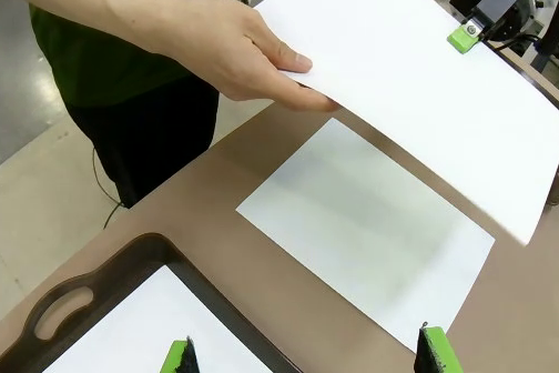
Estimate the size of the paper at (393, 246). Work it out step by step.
Real size ≈ 29.5 cm
Opposite edges: (286, 162), (463, 302)
Apparent size = √((463 - 286)² + (302 - 162)²) = 226 px
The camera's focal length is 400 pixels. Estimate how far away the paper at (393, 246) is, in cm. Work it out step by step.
Depth = focal length · real size / apparent size = 400 · 29.5 / 226 = 52.2 cm
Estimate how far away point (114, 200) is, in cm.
140.2
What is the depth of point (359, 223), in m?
0.501
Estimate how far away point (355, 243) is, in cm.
48.8
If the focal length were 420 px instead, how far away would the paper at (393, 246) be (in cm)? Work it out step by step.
Depth = focal length · real size / apparent size = 420 · 29.5 / 226 = 54.8 cm
